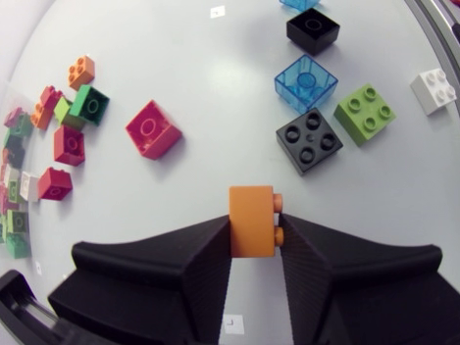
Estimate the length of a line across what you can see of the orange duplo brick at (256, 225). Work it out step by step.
Physical size ~ 3.2 cm
Opposite edges: (255, 186), (257, 257)
Apparent size = sqrt((257 - 255)**2 + (257 - 186)**2) = 71 px
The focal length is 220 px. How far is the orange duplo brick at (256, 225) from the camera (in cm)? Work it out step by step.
Distance from the camera = focal length * physical size / apparent size = 220 * 3.2 / 71 = 9.9 cm
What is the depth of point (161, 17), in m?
0.203
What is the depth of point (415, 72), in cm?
15.5
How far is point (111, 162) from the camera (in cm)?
17.1
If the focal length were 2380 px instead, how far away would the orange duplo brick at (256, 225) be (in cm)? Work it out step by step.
Distance from the camera = focal length * physical size / apparent size = 2380 * 3.2 / 71 = 107.3 cm
